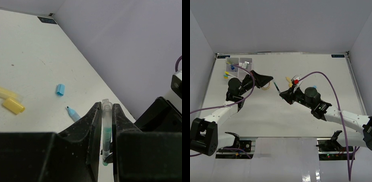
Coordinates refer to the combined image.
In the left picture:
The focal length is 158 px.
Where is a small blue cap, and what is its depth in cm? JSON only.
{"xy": [60, 89], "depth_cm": 50.4}
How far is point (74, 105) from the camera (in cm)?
53.0
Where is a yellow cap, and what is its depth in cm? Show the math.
Position in the image: (13, 105)
Edge pixels: (5, 100), (22, 111)
Size in the image = √((22 − 5)² + (111 − 100)²) = 20 px
Actual size ≈ 4.4 cm
Depth = focal length × actual size ÷ size in the image = 158 × 4.4 ÷ 20 = 34.8 cm
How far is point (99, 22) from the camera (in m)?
0.772
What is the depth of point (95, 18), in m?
0.773
